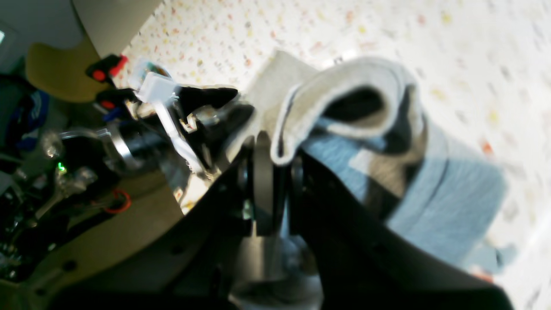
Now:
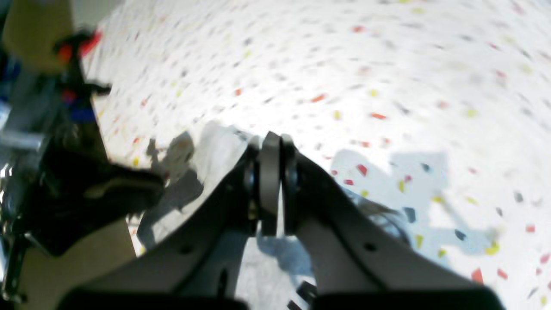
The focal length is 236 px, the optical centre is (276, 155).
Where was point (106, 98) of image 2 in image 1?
[137, 102]
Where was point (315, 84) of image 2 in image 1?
[310, 37]
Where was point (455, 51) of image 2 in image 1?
out of view
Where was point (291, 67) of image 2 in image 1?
[288, 31]
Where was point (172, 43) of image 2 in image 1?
[185, 45]
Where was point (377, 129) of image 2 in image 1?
[369, 53]
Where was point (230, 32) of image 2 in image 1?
[232, 22]
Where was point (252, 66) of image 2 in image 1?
[255, 41]
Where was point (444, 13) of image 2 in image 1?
out of view
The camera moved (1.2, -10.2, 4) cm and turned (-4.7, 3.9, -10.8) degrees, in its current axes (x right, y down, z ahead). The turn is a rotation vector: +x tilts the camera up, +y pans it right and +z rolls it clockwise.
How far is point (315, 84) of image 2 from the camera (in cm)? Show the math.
Same point in image 1: (310, 37)
Lens distortion: small
Corrected for the turn = (310, 37) rotated by (4.7, -3.9, 10.8) degrees = (319, 21)
Parallax in y = 21 − 84 = -63 px
Pixels from centre = 21 − 155 = -134 px
Depth = (focal length × move down − pixels from centre × move ahead) ÷ parallax = (236 × (-10.2) − (-134) × 4) ÷ (-63) = (-2407.2 − (-536)) ÷ (-63) = -1871.2 ÷ (-63) = 29.7 cm
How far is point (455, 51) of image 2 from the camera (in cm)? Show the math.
Same point in image 1: out of view, so can't triangulate
Estimated depth ≈ 25.7 cm
